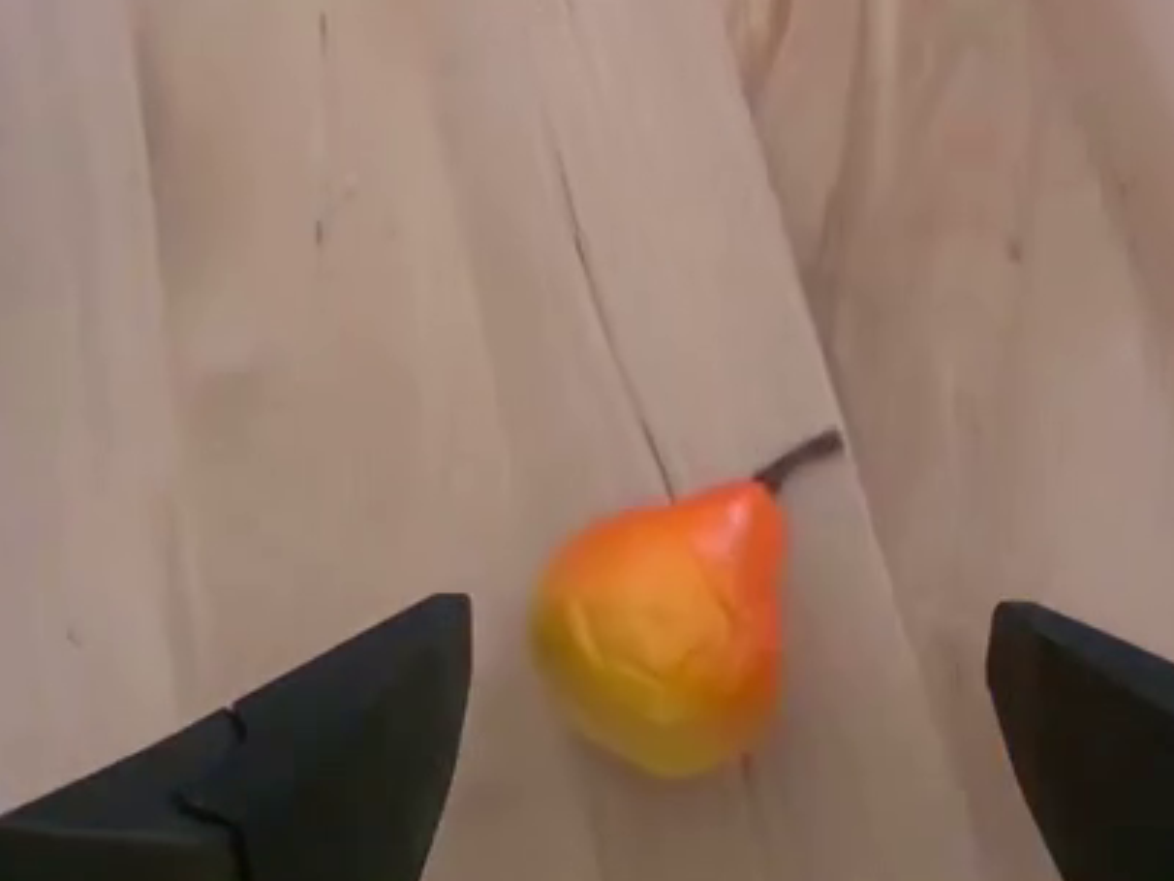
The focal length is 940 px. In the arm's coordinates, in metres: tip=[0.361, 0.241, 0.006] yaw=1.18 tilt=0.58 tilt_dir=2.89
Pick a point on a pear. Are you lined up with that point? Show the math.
Pear: pixel (666, 632)
Spot straight below the gripper: (747, 629)
Offset right in the picture ≈ -0.008 m
Offset up in the picture ≈ -0.001 m
Picture right, in the arm's axes = (cos(yaw), sin(yaw)) = (cos(1.18), sin(1.18)) = (0.381, 0.925)
Picture up, in the arm's axes = (-sin(yaw), cos(yaw)) = (-0.925, 0.381)
Move = offset right × picture right + offset up × picture up = -0.008 × (0.381, 0.925) + (-0.001) × (-0.925, 0.381) = (-0.002, -0.008) m
New position = tip + move = (0.361, 0.241) + (-0.002, -0.008) = (0.359, 0.233) m
Distance to move = √((-0.002)² + (-0.008)²) = 0.008 m
Lined up (within 0.02 m)? 0.008 < 0.02, so yes
